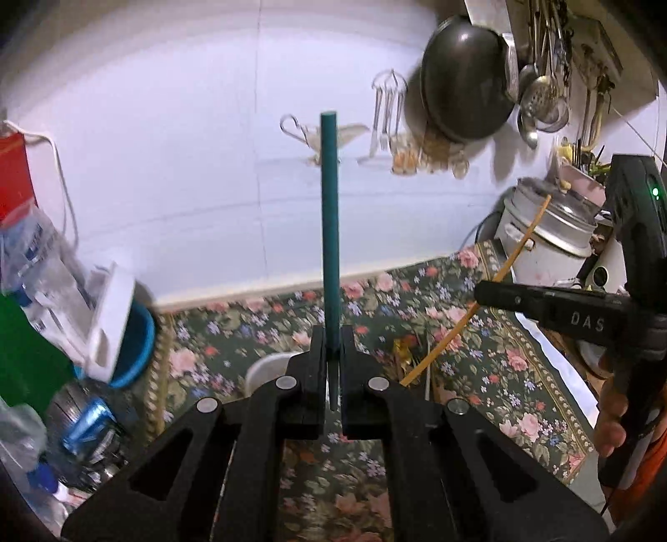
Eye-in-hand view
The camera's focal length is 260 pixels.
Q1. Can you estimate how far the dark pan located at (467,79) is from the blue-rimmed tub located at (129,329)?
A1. about 26.9 inches

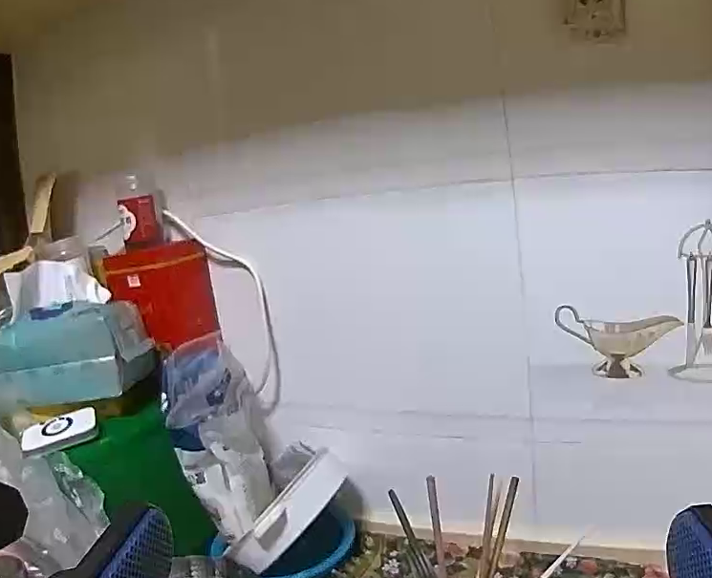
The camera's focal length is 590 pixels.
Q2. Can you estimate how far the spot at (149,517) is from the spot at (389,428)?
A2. about 25.0 inches

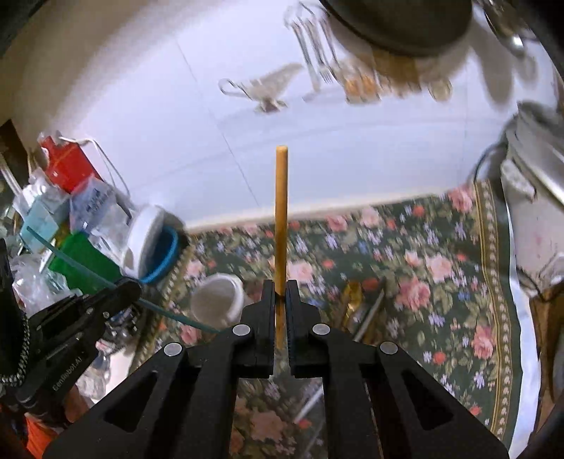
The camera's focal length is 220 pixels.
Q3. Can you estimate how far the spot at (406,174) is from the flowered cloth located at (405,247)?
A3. about 5.4 inches

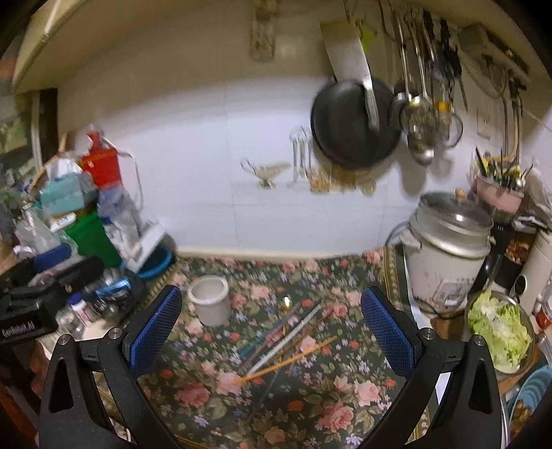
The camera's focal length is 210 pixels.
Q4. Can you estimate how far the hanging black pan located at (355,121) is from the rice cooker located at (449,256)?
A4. about 14.4 inches

